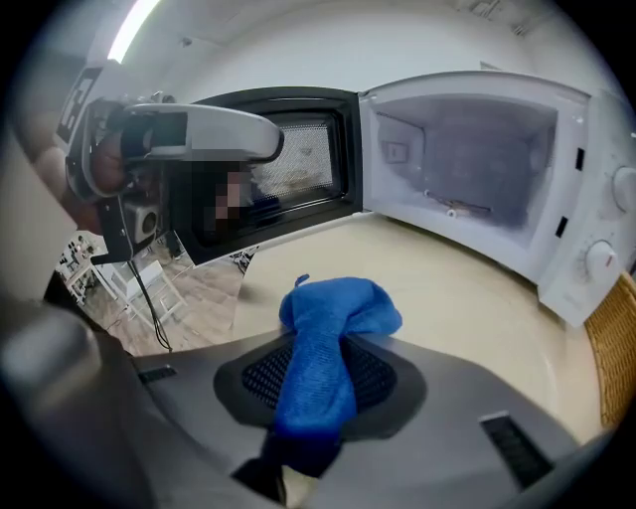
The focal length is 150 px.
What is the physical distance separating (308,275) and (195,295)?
1787 mm

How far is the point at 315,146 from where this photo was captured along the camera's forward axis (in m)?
0.225

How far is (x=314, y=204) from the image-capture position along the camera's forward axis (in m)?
0.264

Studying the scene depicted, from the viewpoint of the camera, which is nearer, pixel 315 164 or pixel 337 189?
pixel 315 164

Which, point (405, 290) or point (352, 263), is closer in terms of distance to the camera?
point (405, 290)

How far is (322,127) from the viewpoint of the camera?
0.692ft

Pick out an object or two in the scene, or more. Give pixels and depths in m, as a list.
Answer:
- cloth [333, 312]: 0.094 m

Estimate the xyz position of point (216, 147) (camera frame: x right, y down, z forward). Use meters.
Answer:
(-0.055, -0.056, 0.060)

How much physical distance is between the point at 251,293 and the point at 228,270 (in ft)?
5.732

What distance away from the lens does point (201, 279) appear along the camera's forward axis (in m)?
1.511

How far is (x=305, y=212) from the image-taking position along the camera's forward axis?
0.859ft

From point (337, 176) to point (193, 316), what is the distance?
5.430ft

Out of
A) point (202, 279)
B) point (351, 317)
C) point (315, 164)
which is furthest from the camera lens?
point (202, 279)

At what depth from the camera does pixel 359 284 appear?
0.373 ft

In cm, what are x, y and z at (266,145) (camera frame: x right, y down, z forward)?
(-3.2, -6.5, 7.6)

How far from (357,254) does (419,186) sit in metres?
0.326

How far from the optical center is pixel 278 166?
0.217 metres

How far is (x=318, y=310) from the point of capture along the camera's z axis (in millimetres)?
94
